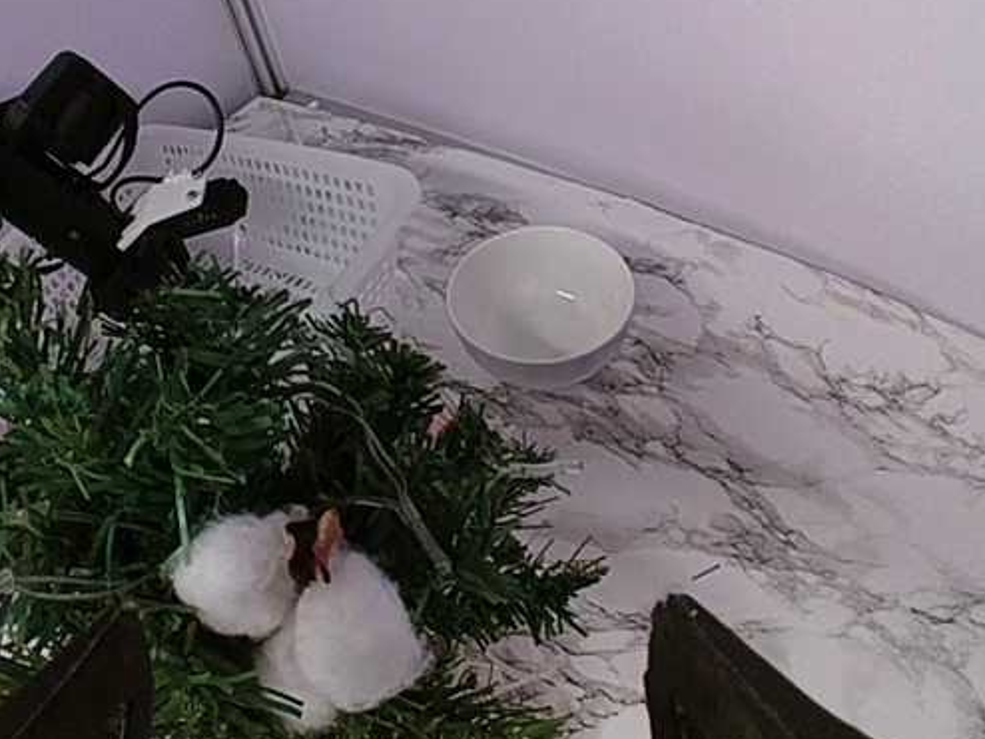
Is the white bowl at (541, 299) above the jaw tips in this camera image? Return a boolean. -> True.
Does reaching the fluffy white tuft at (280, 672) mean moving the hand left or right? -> Confirmed: left.
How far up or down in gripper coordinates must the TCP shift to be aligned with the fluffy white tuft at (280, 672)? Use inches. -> It's 1.7 inches down.
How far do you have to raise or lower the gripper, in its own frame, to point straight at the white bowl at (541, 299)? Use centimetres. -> It's 11.6 centimetres down.
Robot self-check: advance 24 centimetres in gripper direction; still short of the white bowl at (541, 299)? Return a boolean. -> true
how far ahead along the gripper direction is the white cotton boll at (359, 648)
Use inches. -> 0.8 inches ahead.
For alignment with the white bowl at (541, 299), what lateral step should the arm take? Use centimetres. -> 10.3 centimetres to the right.
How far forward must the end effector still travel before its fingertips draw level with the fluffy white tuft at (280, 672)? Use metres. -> Approx. 0.022 metres.
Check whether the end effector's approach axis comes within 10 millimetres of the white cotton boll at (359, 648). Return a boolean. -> false
